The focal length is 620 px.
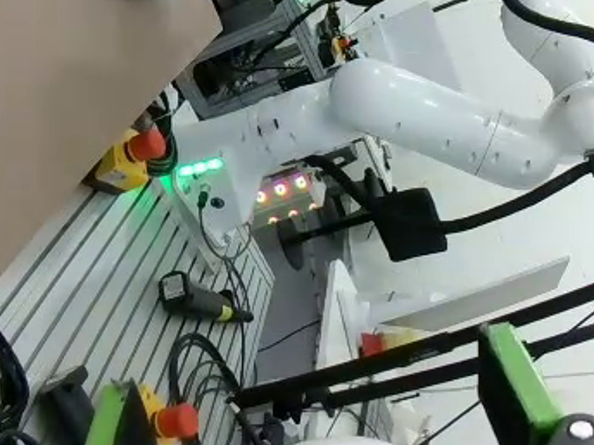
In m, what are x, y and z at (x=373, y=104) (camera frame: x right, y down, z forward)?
(0.114, -0.174, 0.903)

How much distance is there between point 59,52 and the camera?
1.869ft

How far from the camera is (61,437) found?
0.587 meters

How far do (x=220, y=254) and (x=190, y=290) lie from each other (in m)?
0.173

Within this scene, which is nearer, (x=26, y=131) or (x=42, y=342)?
(x=26, y=131)

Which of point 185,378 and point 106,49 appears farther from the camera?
point 185,378

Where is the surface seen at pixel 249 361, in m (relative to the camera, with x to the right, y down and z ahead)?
(-0.084, 0.247, 1.085)

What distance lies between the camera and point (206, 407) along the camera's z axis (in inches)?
35.07

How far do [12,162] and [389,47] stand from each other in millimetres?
2705

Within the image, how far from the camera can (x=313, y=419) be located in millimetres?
1019

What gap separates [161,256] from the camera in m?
0.910

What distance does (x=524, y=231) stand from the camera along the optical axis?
154.22 inches

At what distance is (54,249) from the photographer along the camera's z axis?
27.12 inches

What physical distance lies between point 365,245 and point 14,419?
4.152 m

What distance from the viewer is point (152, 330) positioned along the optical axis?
0.835 m

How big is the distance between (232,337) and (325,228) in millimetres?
3074

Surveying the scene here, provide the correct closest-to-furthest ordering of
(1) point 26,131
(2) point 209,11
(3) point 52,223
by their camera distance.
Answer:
1. (1) point 26,131
2. (3) point 52,223
3. (2) point 209,11

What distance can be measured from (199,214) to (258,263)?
0.279 metres

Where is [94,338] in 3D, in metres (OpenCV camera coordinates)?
(-0.241, 0.140, 0.707)

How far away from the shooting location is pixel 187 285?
2.965ft

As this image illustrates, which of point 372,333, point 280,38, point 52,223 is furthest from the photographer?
point 280,38

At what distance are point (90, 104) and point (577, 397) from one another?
283.0cm

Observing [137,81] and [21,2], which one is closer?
[21,2]
